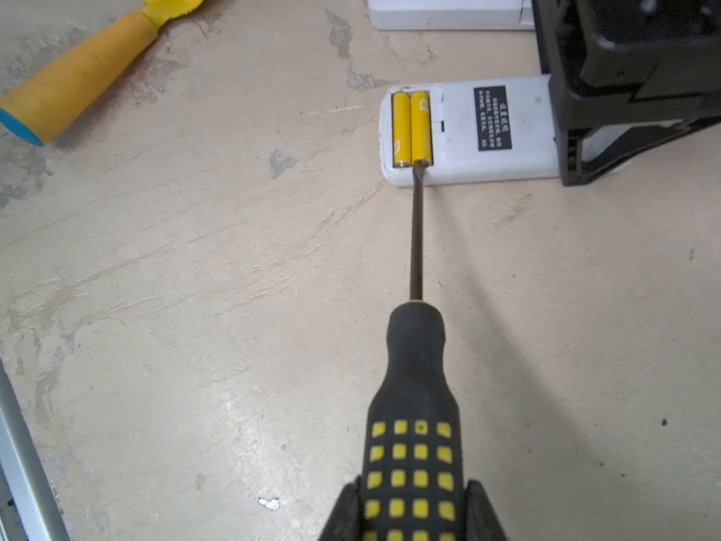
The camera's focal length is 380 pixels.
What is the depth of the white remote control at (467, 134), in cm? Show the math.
Actual size ≈ 5.1 cm
Edge pixels: (463, 81), (471, 181)
Size in pixels = √((471 - 463)² + (181 - 81)²) = 100 px
Depth = focal length × actual size / size in pixels = 380 × 5.1 / 100 = 19.4 cm
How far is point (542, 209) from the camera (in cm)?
20.2
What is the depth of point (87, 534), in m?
0.17
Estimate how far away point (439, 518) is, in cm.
7.3
